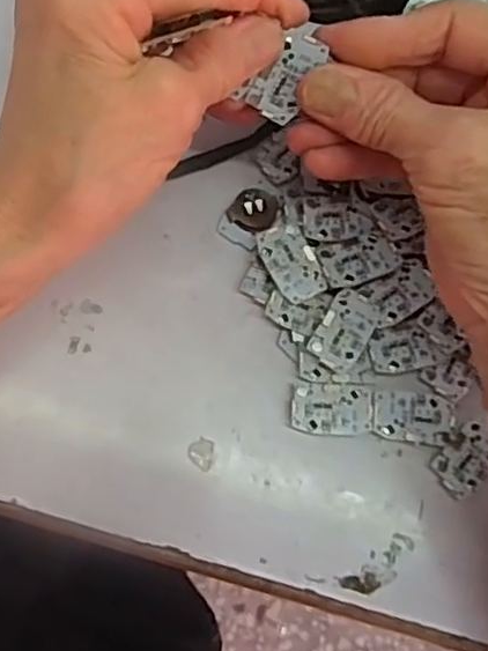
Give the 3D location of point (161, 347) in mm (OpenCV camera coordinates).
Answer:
(-32, 7, 275)

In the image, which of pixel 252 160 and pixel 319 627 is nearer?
pixel 252 160

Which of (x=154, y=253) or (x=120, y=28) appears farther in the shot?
(x=154, y=253)

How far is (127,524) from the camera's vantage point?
26.3 centimetres

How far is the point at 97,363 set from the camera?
27.1cm

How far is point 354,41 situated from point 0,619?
0.427m

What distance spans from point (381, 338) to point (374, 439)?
1.46 inches

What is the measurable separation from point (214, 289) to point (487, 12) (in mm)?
133

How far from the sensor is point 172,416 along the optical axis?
272mm

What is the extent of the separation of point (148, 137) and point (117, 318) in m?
0.096

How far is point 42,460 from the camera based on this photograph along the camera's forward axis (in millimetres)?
261

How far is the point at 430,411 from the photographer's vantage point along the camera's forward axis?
28.6cm

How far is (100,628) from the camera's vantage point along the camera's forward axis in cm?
50.3

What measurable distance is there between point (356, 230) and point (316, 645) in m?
0.879

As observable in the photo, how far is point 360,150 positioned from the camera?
0.254m

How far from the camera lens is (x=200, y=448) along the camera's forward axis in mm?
272

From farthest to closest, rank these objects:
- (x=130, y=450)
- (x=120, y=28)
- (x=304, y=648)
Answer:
(x=304, y=648) > (x=130, y=450) > (x=120, y=28)

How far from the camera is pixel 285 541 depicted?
0.272 metres

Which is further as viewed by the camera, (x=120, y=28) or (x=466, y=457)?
(x=466, y=457)

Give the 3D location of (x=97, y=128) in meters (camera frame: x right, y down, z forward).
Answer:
(-0.040, -0.054, 0.188)

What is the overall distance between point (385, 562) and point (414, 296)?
0.094m

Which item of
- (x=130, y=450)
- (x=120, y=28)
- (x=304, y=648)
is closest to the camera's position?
(x=120, y=28)

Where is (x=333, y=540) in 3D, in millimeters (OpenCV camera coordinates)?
(29, 74, 275)
